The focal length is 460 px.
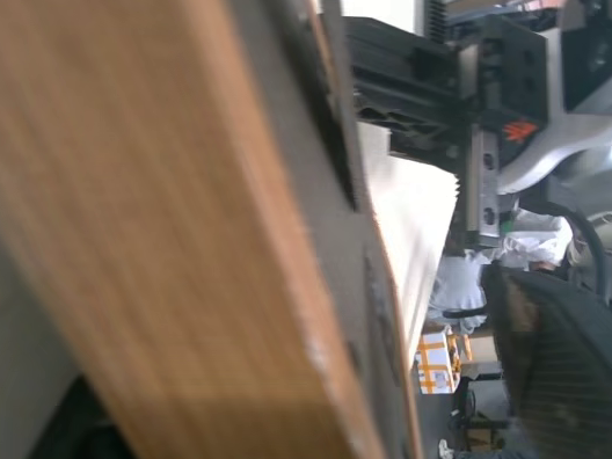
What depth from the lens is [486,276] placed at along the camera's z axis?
0.326ft

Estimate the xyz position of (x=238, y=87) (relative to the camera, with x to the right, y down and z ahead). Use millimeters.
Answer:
(-6, -14, 44)

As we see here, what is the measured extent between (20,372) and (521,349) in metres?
0.082

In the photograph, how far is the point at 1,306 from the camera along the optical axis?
66 millimetres

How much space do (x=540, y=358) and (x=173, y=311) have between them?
5.9 centimetres

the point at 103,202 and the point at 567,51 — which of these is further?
the point at 567,51

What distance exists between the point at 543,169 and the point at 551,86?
1.34 inches

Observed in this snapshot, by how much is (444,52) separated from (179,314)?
143 mm

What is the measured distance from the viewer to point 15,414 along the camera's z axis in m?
0.064

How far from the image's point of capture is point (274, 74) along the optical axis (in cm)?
6.7

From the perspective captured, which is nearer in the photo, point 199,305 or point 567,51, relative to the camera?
point 199,305

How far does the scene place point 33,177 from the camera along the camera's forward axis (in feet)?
0.155

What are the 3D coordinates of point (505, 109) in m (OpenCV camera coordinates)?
(0.069, -0.041, 0.155)

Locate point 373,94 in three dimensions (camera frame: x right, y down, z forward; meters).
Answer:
(0.023, -0.045, 0.153)

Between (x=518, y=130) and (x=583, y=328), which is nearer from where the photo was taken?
(x=583, y=328)

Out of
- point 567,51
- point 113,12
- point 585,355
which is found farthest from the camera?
point 567,51

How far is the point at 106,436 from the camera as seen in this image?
5.9cm

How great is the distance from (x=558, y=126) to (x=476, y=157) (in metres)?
0.040

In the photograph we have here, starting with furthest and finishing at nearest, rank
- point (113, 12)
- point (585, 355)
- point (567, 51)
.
point (567, 51) > point (585, 355) > point (113, 12)

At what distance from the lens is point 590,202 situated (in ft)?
0.823

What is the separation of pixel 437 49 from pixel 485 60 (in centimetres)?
1.7

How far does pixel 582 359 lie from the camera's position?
65mm

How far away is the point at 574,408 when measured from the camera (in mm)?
66
